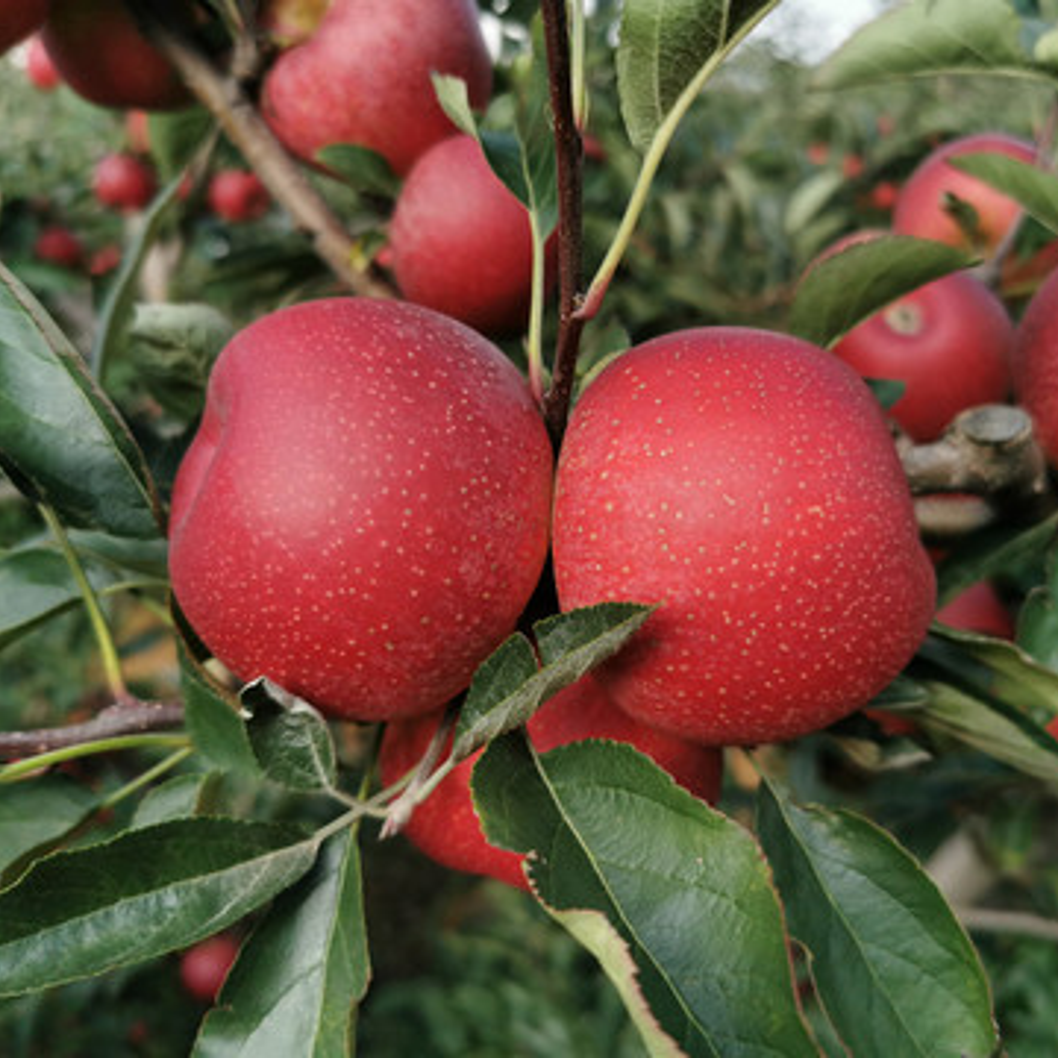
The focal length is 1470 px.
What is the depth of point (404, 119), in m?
0.379
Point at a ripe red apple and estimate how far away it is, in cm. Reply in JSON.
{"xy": [362, 506], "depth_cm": 26.1}
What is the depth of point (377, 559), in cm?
26.2
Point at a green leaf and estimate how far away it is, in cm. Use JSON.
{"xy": [36, 404], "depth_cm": 30.4}
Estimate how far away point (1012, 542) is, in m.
0.360
